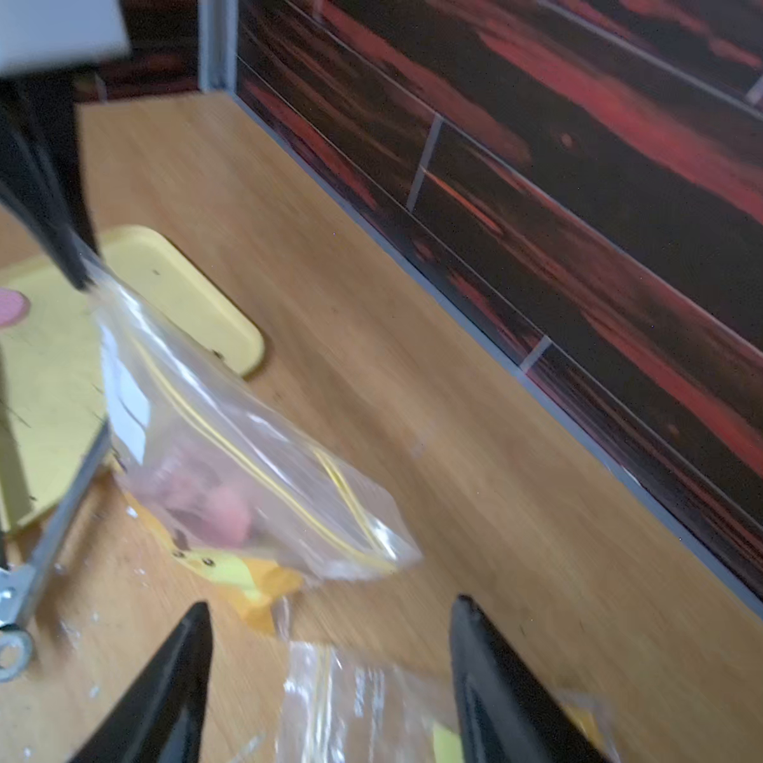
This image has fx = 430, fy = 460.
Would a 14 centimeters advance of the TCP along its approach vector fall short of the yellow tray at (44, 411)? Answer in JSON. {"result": true}
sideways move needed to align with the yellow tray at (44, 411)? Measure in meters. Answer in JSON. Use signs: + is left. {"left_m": 0.225}
